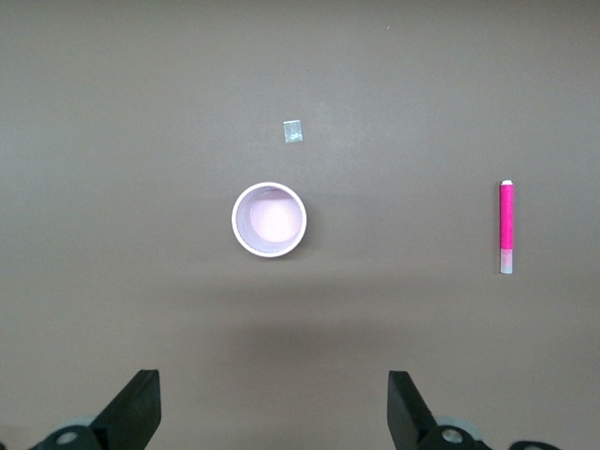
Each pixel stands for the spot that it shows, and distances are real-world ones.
How much is the distance from the point at column 5, row 16 to the point at column 224, row 27? No need to be exact. Reply in plain English.
They're about 299 mm apart.
Can you tell how far the point at column 5, row 16 is from the camera? No need to be exact. Reply in plain English.
That's 530 mm.
How far back from the lens is the point at column 447, row 316? No need to be exact. Reply in plain English.
552 mm, roughly.
Estimate depth: the point at column 96, row 21. No need to be exact. Reply in plain English.
Around 527 mm.
